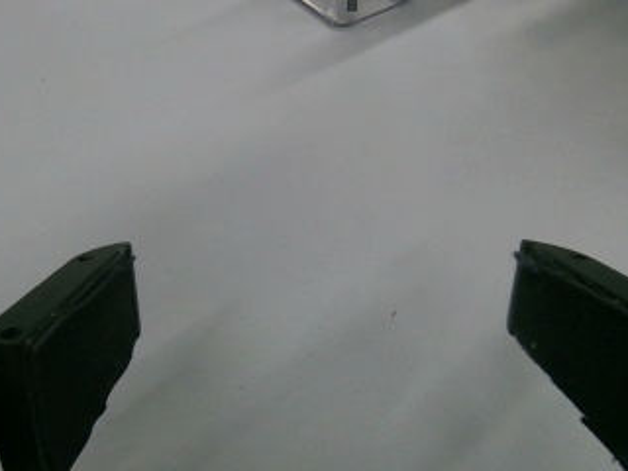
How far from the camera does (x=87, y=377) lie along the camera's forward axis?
69 mm

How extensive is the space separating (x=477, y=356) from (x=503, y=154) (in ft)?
0.277

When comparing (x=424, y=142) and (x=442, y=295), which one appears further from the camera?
(x=424, y=142)

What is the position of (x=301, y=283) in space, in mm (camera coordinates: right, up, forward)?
(-4, -15, 133)

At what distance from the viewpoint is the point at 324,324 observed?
0.126m

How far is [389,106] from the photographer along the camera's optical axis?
18.1cm

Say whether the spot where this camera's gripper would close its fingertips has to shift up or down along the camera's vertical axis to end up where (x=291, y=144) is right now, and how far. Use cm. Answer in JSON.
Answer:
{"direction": "up", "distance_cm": 4.3}

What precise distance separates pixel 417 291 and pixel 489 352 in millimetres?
26

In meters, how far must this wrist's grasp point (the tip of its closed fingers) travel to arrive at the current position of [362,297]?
0.025

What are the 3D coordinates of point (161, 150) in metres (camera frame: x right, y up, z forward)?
(-0.059, 0.033, 0.159)

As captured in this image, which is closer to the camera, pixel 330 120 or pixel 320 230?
pixel 320 230

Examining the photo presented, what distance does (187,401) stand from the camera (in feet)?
0.363

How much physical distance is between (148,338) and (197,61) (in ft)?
0.427

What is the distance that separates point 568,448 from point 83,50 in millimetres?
236

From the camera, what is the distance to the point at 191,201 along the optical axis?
14.7cm

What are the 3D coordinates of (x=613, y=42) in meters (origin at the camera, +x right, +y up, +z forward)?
(0.144, 0.094, 0.218)

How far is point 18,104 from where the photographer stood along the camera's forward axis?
16.8cm

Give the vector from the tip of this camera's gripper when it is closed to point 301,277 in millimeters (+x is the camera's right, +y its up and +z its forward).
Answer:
(-4, -6, 20)

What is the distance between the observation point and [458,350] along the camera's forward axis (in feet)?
0.408

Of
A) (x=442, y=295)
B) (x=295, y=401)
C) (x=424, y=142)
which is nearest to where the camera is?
(x=295, y=401)

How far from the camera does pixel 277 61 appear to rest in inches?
7.62

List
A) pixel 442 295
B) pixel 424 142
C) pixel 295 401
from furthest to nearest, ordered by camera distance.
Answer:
pixel 424 142
pixel 442 295
pixel 295 401

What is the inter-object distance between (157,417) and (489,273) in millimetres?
107

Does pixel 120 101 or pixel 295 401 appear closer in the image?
pixel 295 401

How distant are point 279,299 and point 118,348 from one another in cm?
5.5

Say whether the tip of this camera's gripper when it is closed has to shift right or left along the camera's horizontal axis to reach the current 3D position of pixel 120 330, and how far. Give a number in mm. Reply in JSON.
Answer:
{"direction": "left", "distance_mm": 39}

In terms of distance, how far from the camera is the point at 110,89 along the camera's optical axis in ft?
0.580
